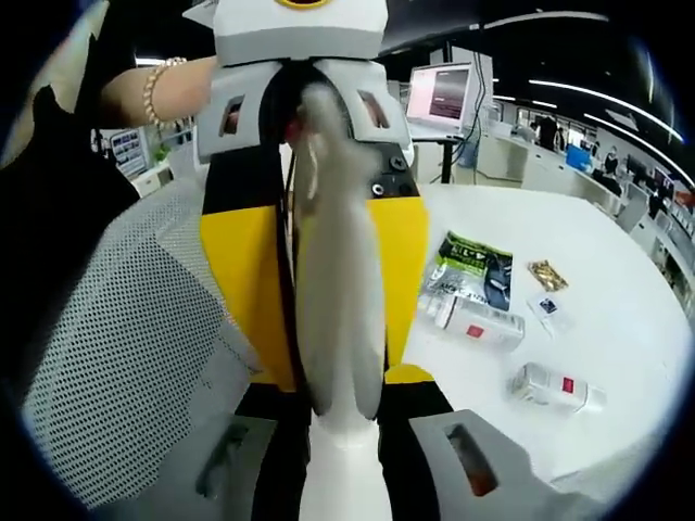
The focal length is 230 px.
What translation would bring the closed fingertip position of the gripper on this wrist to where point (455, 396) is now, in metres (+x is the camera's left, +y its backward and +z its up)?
(-0.083, -0.026, -0.059)

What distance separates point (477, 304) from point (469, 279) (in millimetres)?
70

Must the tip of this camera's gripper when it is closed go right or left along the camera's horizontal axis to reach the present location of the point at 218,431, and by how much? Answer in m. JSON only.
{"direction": "left", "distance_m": 0.050}

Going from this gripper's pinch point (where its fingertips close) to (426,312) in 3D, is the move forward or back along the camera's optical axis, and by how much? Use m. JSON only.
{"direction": "forward", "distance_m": 0.087}

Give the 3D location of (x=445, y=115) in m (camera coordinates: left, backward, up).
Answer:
(-0.311, -0.550, 0.448)

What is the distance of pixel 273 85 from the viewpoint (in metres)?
0.071

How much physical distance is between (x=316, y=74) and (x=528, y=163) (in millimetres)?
3160

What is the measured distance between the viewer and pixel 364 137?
68 millimetres

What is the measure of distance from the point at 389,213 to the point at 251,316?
47 millimetres

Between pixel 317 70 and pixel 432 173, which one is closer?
pixel 317 70

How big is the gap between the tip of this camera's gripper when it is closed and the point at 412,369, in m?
0.045

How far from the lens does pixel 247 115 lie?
6.3 cm

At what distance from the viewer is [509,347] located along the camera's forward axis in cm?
17.3

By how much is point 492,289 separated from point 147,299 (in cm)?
36.5

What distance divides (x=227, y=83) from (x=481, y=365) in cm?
27.1

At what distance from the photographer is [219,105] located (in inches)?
2.52

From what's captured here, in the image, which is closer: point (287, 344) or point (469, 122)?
point (287, 344)

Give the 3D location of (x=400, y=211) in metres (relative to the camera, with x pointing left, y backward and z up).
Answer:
(-0.016, -0.063, 0.014)

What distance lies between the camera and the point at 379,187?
0.063m

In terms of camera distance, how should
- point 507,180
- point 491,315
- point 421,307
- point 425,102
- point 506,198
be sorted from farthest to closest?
1. point 507,180
2. point 425,102
3. point 506,198
4. point 421,307
5. point 491,315

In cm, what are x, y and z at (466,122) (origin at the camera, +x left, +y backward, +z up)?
(-34.7, -49.6, 39.7)

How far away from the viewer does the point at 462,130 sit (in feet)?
1.678

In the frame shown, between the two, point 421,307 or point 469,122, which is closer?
point 421,307

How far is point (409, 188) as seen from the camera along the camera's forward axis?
0.066 metres

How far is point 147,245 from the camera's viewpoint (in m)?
0.151

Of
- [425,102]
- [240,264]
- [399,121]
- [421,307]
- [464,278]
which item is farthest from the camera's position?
[425,102]

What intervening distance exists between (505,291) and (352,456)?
0.816 feet
